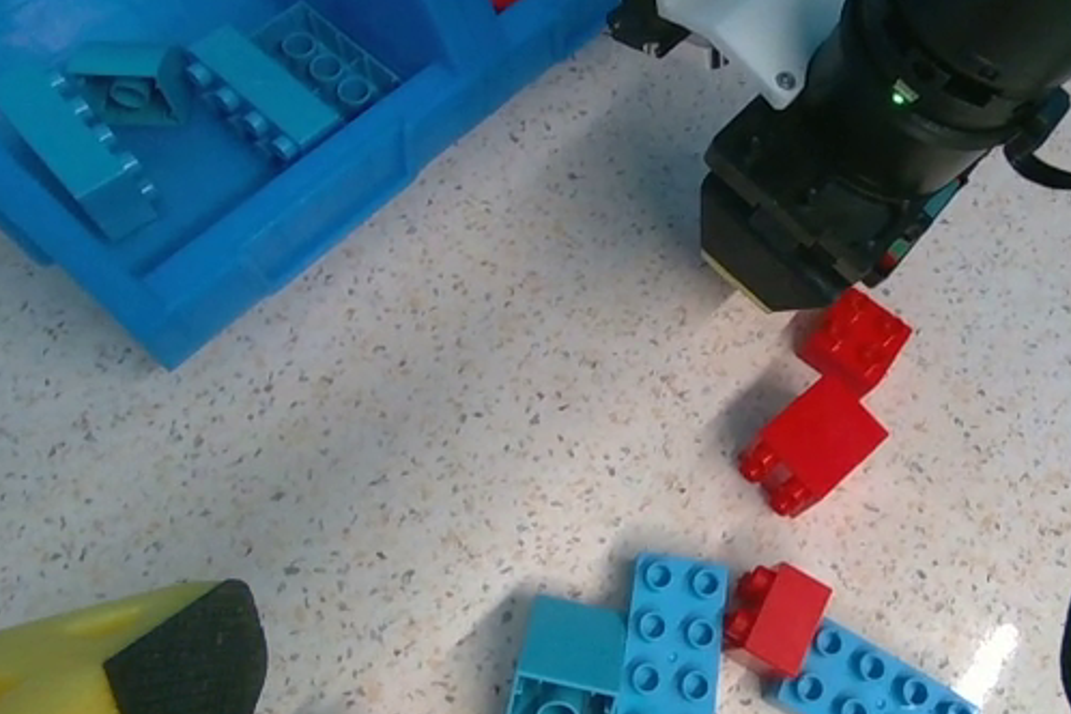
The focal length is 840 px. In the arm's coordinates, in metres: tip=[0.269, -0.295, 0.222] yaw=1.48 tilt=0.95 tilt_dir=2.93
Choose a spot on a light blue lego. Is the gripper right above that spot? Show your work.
Light blue lego: pixel (859, 695)
Where the gripper would land: (565, 698)
Offset right in the image ≈ 0.097 m
Offset up in the image ≈ 0.003 m
Image right, in the arm's axes = (cos(yaw), sin(yaw)) = (cos(1.48), sin(1.48)) = (0.091, 0.996)
Image up, in the arm's axes = (-sin(yaw), cos(yaw)) = (-0.996, 0.091)
Move = offset right × image right + offset up × image up = 0.097 × (0.091, 0.996) + 0.003 × (-0.996, 0.091) = (0.006, 0.097) m
New position = tip + move = (0.269, -0.295) + (0.006, 0.097) = (0.275, -0.198) m
Length of the move = √(0.006² + 0.097²) = 0.097 m
Lined up (within 0.02 m)? 0.097 ≥ 0.02, so no
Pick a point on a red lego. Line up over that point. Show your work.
Red lego: pixel (826, 433)
Where the gripper would land: (565, 698)
Offset right in the image ≈ 0.087 m
Offset up in the image ≈ 0.087 m
Image right, in the arm's axes = (cos(yaw), sin(yaw)) = (cos(1.48), sin(1.48)) = (0.091, 0.996)
Image up, in the arm's axes = (-sin(yaw), cos(yaw)) = (-0.996, 0.091)
Move = offset right × image right + offset up × image up = 0.087 × (0.091, 0.996) + 0.087 × (-0.996, 0.091) = (-0.079, 0.095) m
New position = tip + move = (0.269, -0.295) + (-0.079, 0.095) = (0.190, -0.200) m
Length of the move = √((-0.079)² + 0.095²) = 0.124 m
Lined up before moving (within 0.02 m)? 0.124 ≥ 0.02, so no
